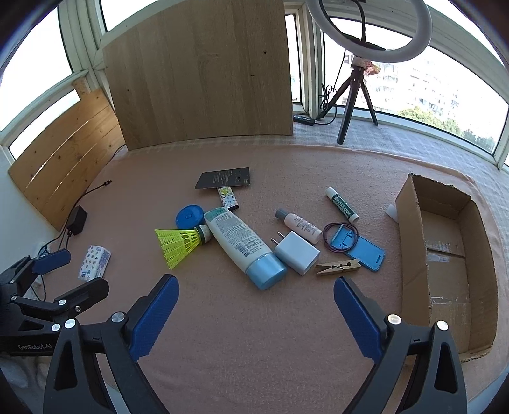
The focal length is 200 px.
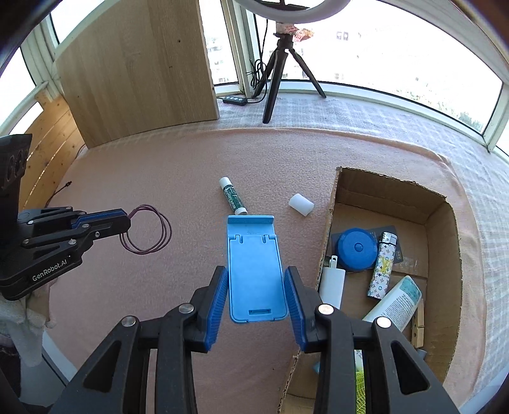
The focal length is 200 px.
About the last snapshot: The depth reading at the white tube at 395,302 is 148 mm.
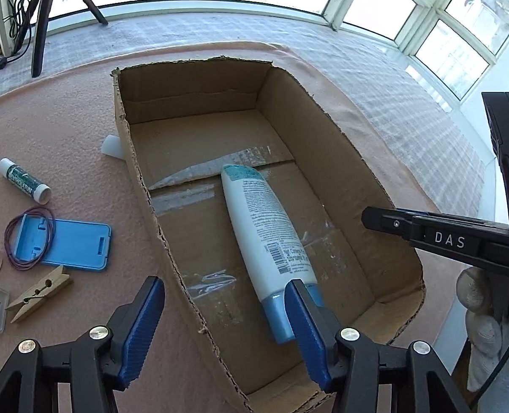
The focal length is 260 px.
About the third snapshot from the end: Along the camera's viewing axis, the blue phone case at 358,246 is 239 mm out.
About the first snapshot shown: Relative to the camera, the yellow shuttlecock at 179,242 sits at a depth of 244 mm.
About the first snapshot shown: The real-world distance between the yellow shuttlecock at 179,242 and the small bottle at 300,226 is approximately 162 mm.
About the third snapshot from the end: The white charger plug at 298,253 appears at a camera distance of 228 mm.
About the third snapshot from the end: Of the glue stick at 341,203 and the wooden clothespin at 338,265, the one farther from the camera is the glue stick.
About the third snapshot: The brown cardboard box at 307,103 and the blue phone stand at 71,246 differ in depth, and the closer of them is the blue phone stand.
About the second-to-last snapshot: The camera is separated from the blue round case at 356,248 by 194 mm.
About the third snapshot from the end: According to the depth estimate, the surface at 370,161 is 342 mm from the camera.
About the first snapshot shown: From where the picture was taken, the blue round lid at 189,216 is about 301 mm away.
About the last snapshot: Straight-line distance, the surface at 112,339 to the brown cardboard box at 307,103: 259 mm.
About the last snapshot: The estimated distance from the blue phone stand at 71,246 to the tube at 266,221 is 149 mm.
